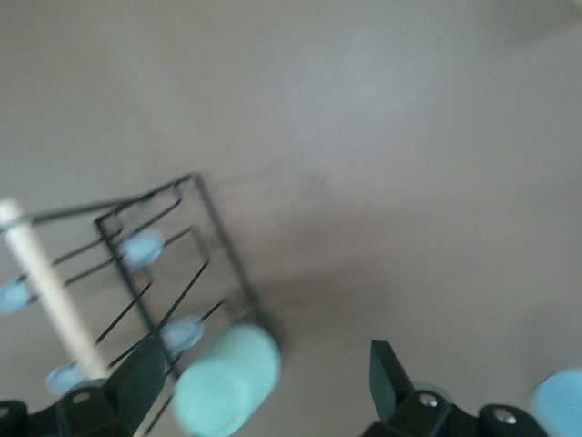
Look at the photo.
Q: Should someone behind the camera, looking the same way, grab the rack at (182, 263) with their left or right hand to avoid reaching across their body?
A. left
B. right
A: A.
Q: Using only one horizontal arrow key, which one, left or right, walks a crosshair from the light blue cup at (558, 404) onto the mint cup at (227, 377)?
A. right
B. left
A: B.
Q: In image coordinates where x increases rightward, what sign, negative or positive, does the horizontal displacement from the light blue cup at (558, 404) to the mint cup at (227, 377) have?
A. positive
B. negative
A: B.
